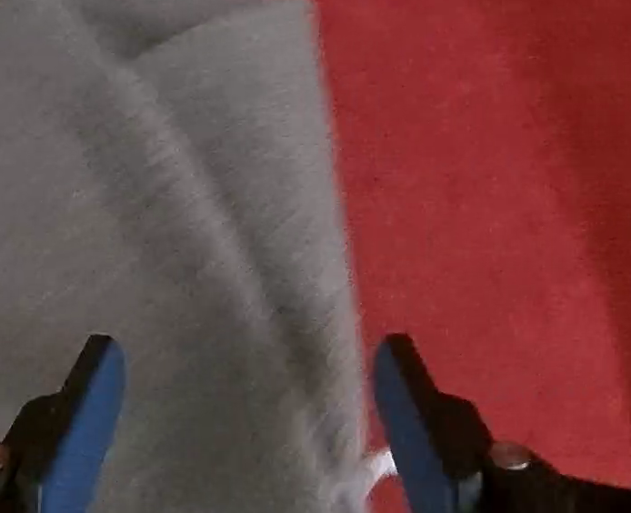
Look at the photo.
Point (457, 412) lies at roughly 3.7 inches from the camera.
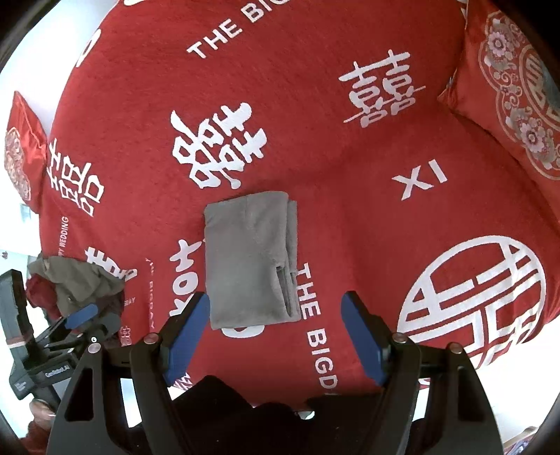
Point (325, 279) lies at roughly 15.1 inches from the camera.
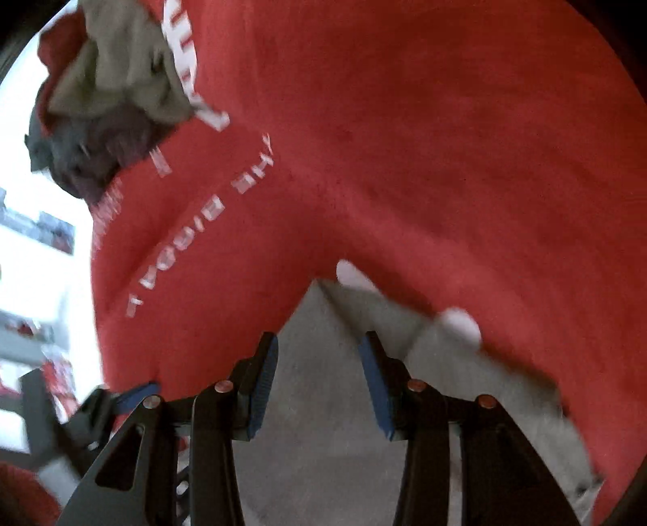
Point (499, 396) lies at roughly 3.9 inches from the camera.
